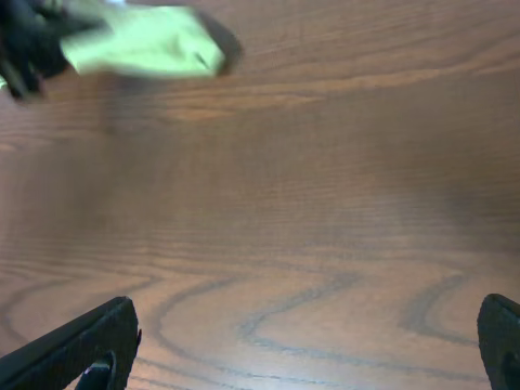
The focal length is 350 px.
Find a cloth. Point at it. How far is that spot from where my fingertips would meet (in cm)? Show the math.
Where the fingertips would meet: pixel (301, 322), depth ≈ 9.5 cm
Cloth: pixel (150, 53), depth ≈ 37.6 cm
Ahead = object depth - fingertip depth = 37.6 - 9.5 = 28.1 cm
Right of the fingertips ≈ -16.4 cm
Down from the fingertips ≈ -18.5 cm
Distance = sqrt(ahead^2 + right^2 + down^2) = sqrt(28.1^2 + (-16.4)^2 + (-18.5)^2) = 37.4 cm
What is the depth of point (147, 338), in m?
0.324
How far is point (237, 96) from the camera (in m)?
0.395
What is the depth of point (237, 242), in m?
0.331
